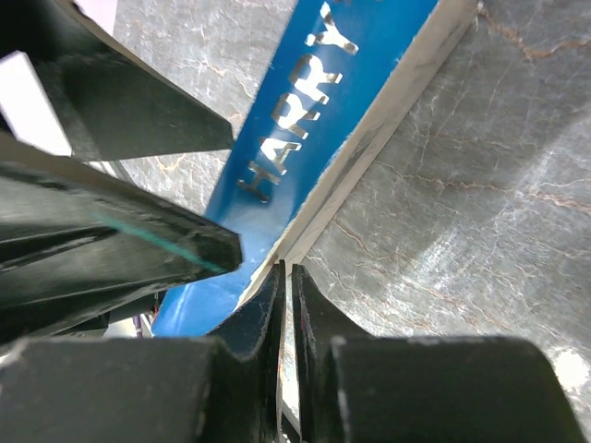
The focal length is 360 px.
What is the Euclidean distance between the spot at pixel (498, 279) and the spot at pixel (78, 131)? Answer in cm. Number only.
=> 21.4
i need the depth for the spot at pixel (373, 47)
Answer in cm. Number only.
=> 9.6
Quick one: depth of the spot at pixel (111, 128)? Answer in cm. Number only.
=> 16.8
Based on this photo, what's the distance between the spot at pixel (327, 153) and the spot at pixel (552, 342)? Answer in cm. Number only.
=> 14.4
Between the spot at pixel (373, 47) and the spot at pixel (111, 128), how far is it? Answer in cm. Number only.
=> 12.9
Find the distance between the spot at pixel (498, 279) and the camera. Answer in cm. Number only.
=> 17.7
